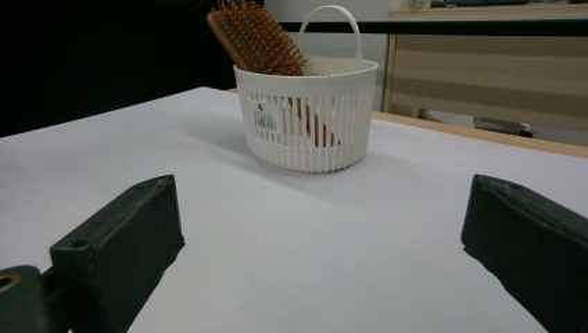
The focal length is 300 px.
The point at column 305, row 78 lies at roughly 10.5 in from the camera.
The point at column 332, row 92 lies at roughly 10.9 in from the camera.
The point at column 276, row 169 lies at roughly 12.9 in from the camera.
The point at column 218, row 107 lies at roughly 21.5 in from the camera.
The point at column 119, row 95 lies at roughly 33.2 in from the camera.
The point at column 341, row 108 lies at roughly 11.3 in from the camera.
